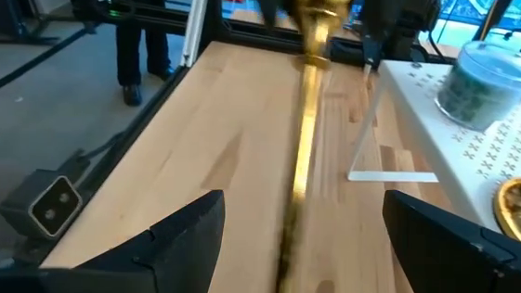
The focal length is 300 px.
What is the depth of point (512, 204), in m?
0.154
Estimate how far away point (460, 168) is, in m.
0.180
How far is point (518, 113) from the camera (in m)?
0.232
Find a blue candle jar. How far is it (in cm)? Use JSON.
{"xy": [493, 76], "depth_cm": 18.9}
